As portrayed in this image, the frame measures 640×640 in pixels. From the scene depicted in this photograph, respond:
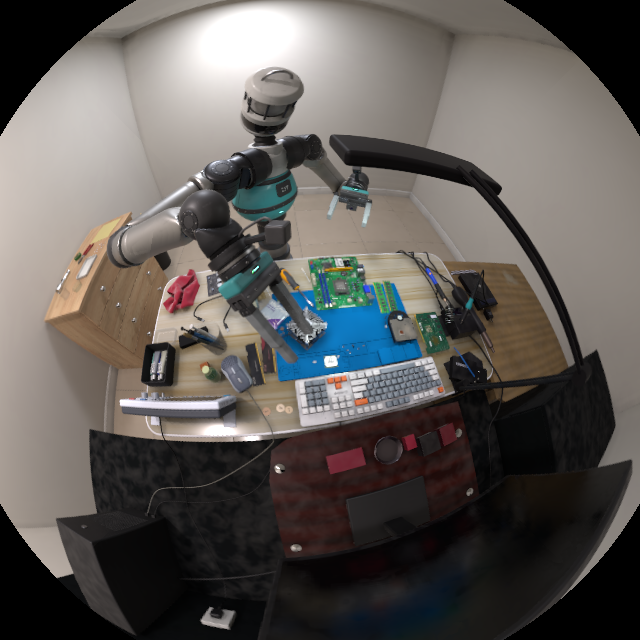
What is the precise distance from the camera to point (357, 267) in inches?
30.83

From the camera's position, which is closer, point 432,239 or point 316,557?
point 316,557

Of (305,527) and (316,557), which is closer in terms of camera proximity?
(316,557)

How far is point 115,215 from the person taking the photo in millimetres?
1194

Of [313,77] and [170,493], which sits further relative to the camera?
[313,77]

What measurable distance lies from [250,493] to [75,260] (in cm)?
163.7

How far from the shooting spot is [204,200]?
0.685ft

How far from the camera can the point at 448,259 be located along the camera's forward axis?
2.03m

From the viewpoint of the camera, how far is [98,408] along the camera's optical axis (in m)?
0.91

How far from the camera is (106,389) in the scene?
1.05 m

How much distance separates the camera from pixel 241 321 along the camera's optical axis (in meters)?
0.68

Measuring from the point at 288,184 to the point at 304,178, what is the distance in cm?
208.2

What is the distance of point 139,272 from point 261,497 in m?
1.54

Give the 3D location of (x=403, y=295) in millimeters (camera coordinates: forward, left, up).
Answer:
(772, -306, 90)

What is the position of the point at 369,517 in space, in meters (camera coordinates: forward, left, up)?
(0.361, -0.114, -0.456)

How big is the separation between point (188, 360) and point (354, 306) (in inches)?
22.18

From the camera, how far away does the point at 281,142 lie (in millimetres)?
500

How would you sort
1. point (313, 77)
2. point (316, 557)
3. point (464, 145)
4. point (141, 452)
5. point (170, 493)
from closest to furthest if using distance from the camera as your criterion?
point (316, 557) → point (170, 493) → point (141, 452) → point (313, 77) → point (464, 145)

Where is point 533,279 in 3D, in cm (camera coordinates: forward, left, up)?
(113.3, -165.0, 31.3)

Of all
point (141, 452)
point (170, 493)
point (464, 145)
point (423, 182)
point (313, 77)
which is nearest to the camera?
point (170, 493)

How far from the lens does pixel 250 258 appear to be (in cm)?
25.5

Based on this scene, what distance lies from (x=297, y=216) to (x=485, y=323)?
6.712ft

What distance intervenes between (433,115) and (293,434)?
3401 millimetres
